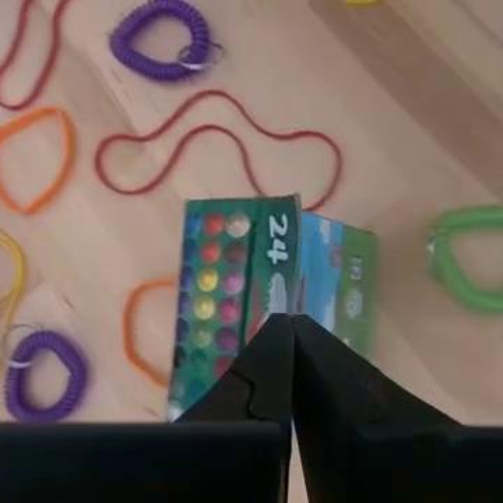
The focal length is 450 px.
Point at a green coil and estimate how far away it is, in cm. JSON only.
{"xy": [500, 301], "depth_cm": 18.4}
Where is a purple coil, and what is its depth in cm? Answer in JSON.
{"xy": [44, 341], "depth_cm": 24.9}
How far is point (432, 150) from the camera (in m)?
0.205
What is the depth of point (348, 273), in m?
0.188
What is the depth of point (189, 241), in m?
0.137
